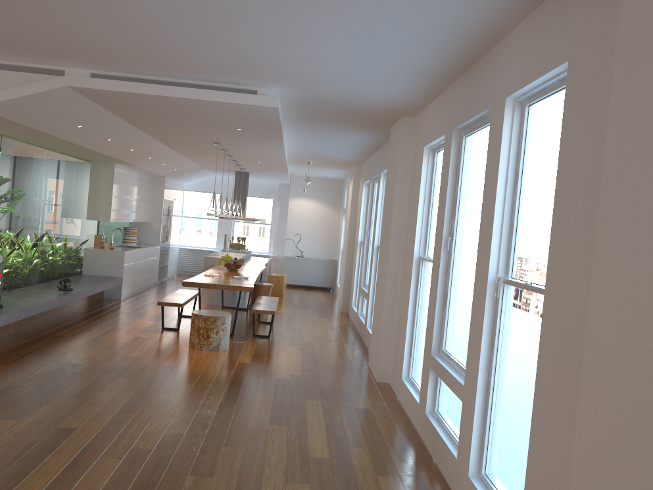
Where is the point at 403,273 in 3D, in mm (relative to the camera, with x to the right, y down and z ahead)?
(755, 284, 5716)

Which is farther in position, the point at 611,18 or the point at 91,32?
the point at 91,32

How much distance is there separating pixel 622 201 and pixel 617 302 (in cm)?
30

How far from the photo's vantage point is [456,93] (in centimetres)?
431

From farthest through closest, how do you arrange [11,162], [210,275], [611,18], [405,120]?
[210,275] > [11,162] > [405,120] > [611,18]

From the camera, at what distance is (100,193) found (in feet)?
32.0

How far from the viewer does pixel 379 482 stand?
11.7ft

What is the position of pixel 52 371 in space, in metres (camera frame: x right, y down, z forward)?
(-2.49, 1.15, 5.31)

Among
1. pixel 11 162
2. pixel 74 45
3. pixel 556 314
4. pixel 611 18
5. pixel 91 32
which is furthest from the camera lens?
pixel 11 162

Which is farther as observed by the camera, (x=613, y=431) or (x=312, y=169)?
(x=312, y=169)

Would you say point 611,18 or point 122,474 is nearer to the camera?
point 611,18

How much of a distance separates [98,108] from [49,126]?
654 millimetres

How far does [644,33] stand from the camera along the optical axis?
1.71m

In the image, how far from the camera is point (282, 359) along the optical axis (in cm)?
657

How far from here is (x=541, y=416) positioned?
8.00 feet

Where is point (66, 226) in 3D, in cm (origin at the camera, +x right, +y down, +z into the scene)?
(-399, -28, 896)

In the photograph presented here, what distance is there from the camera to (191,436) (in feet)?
13.3

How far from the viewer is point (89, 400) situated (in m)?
4.59

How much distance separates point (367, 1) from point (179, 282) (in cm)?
1079

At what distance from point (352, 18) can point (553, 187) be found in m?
1.44

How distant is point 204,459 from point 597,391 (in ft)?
8.68

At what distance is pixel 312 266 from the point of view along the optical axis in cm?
1411

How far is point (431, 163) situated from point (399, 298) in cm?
140
